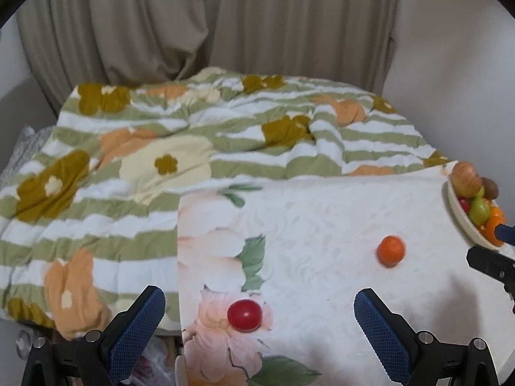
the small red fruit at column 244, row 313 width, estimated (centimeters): 3
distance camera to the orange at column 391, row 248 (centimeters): 24
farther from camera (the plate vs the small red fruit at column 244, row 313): plate
